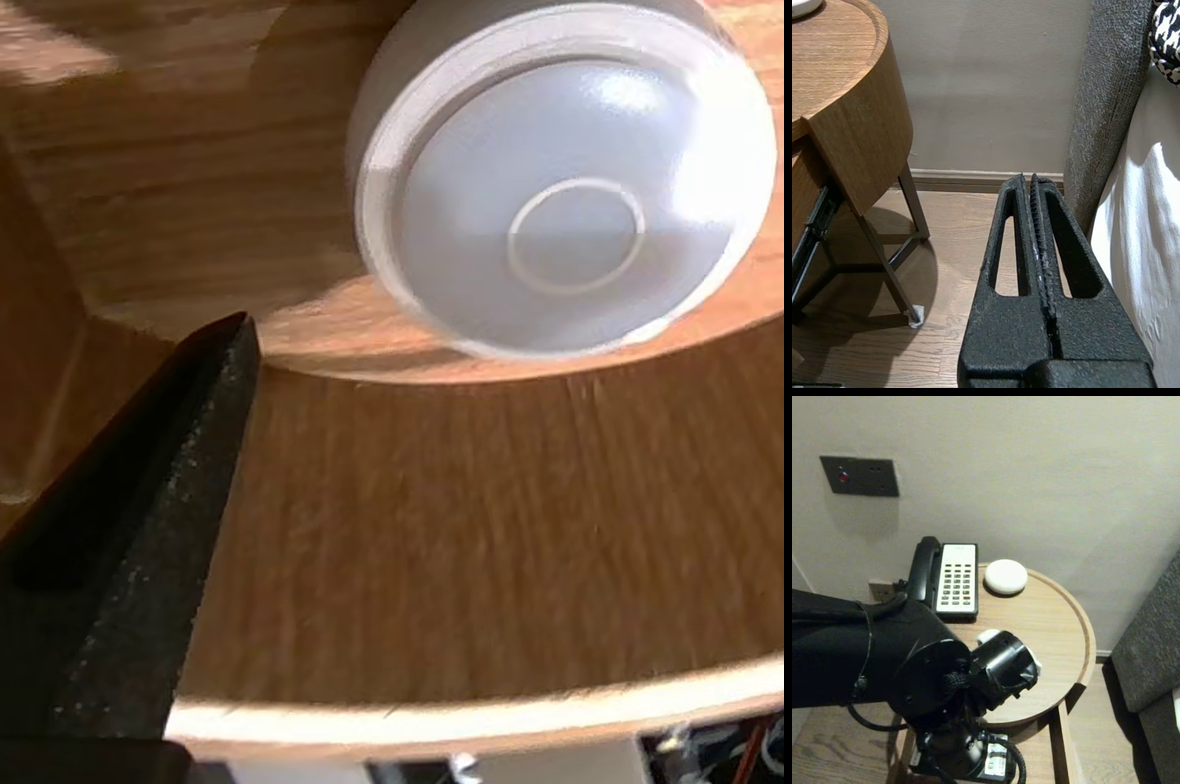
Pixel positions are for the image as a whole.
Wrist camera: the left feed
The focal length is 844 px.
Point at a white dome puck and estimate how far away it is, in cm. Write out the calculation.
Location: (562, 159)
Opposite edges: (387, 293), (716, 21)
Span in pixels = √((716 − 387)² + (293 − 21)²) = 427 px
True span ≈ 7.6 cm
Depth = focal length × true span / span in pixels = 844 × 7.6 / 427 = 15.0 cm
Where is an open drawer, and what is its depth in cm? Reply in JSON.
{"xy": [470, 525], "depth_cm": 22.7}
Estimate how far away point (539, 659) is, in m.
0.201
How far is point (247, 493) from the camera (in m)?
0.216
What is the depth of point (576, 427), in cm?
25.3
